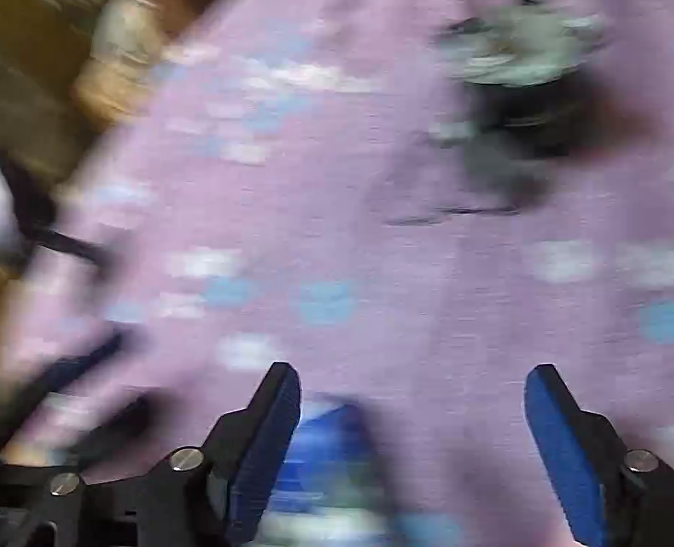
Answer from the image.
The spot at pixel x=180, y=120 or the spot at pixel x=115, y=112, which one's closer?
The spot at pixel x=180, y=120 is the nearer one.
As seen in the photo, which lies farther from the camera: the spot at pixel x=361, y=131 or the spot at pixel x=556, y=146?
The spot at pixel x=361, y=131 is the farther one.
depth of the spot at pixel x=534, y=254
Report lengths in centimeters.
Somewhere near 17.0 cm.
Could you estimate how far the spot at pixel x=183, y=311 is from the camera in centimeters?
Around 27.0 cm.
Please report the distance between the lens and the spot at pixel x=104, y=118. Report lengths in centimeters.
The depth is 225.5 cm.
